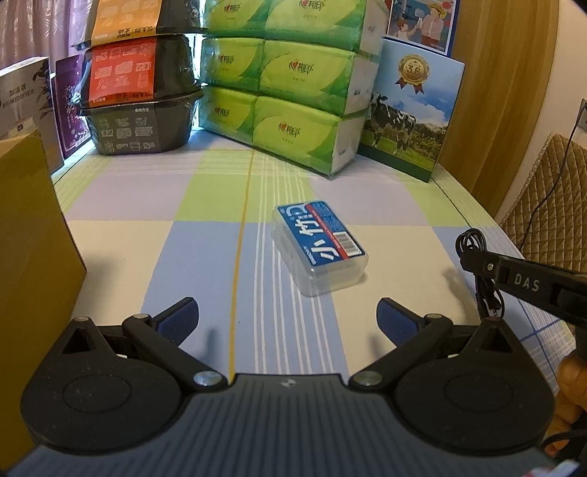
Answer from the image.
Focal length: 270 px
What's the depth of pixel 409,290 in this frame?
about 222 millimeters
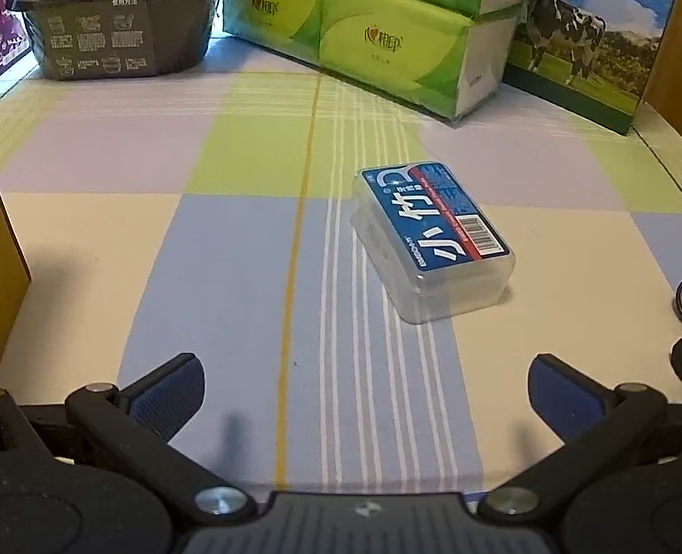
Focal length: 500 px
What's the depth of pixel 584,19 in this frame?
about 340 millimeters
